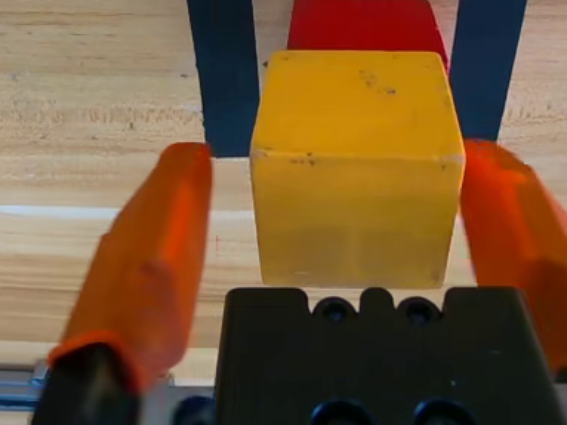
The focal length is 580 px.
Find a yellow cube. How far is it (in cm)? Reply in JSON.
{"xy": [359, 157], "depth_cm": 11.5}
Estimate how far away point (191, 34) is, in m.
0.183
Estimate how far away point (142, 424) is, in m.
0.078
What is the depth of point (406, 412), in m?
0.068
